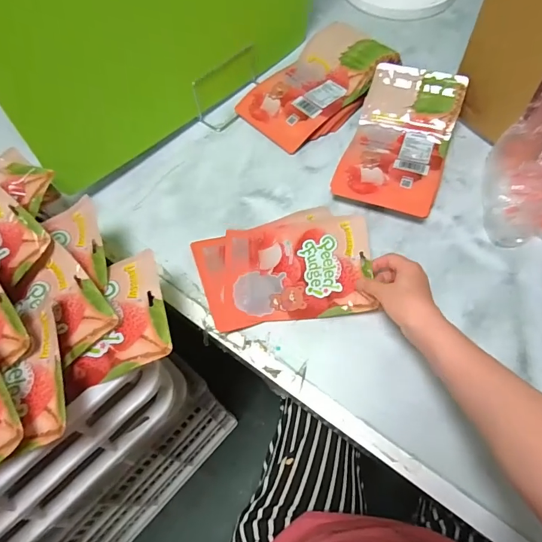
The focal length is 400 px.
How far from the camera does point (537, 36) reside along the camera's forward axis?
1.814ft

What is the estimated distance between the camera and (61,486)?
19.00 inches

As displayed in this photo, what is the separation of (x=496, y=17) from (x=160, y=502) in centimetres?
119.3

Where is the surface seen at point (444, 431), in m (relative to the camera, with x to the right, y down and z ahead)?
(0.215, 0.197, 0.472)

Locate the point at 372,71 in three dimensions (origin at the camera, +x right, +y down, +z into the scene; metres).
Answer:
(0.187, -0.361, 0.733)

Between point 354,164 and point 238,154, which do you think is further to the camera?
point 238,154

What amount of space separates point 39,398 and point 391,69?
0.707m

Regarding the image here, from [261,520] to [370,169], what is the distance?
1.769 ft

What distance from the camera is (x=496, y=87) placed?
2.102 ft

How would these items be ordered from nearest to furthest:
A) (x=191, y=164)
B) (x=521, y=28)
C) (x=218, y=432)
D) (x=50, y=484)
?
(x=50, y=484) < (x=521, y=28) < (x=191, y=164) < (x=218, y=432)

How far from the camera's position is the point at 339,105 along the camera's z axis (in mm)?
734

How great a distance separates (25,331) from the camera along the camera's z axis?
0.441 m

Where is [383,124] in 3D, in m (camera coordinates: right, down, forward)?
(0.203, -0.261, 0.715)

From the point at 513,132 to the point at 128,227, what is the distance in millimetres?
631

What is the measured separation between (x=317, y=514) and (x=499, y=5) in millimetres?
758

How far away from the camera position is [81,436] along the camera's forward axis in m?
0.468

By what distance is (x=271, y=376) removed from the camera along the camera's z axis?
0.529 metres

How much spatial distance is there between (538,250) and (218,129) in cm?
58.7

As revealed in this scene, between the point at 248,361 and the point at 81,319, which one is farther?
the point at 248,361

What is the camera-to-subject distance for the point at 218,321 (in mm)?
563

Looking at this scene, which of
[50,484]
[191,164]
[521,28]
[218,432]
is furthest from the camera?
[218,432]

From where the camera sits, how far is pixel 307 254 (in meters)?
0.606

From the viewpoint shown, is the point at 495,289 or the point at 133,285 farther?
the point at 495,289
